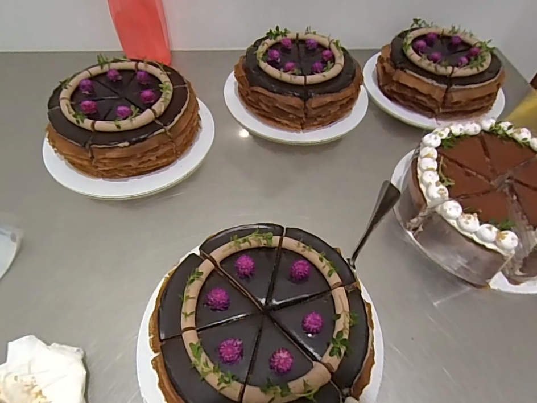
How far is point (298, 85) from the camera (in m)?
0.468
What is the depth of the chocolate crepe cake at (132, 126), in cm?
43.6
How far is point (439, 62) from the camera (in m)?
0.491
